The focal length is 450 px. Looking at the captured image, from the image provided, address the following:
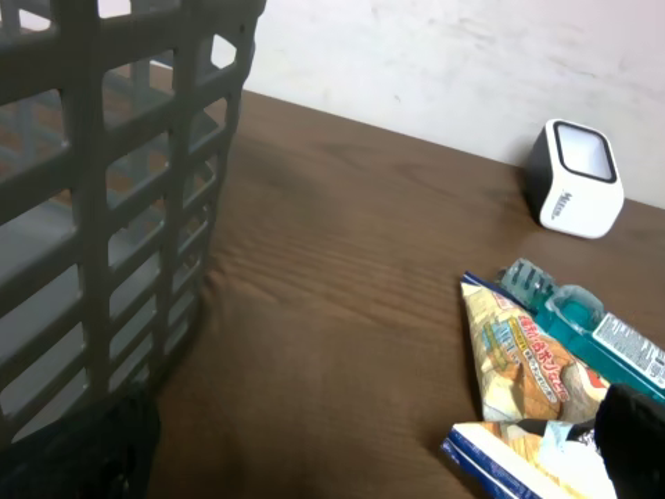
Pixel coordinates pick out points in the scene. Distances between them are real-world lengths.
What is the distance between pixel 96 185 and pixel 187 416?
6.42 inches

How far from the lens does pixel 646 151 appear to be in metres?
0.557

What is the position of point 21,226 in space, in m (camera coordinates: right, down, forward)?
(-0.205, -0.015, 0.317)

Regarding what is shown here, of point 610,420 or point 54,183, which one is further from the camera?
point 54,183

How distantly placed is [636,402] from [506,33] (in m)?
0.530

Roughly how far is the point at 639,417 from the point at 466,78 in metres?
0.534

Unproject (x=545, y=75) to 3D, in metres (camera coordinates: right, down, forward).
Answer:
(0.259, -0.212, 0.523)

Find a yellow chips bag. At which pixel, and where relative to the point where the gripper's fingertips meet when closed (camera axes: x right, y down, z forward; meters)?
[524, 368], offset (0.109, 0.038, 0.169)

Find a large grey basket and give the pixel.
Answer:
(67,208)

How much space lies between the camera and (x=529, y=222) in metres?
0.484

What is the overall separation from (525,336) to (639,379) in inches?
3.62

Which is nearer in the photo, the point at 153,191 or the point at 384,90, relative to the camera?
the point at 153,191

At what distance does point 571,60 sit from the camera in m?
0.508

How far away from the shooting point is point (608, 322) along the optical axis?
1.048 ft

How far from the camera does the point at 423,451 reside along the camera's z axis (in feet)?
0.837

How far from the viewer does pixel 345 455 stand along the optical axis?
24.5cm

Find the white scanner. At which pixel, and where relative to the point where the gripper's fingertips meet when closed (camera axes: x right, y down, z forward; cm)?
(579,176), offset (25.2, -11.1, 35.5)

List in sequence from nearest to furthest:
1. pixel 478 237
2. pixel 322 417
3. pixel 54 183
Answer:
pixel 54 183 → pixel 322 417 → pixel 478 237

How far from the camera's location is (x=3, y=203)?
9.6 cm

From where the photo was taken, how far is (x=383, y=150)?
53.5 centimetres
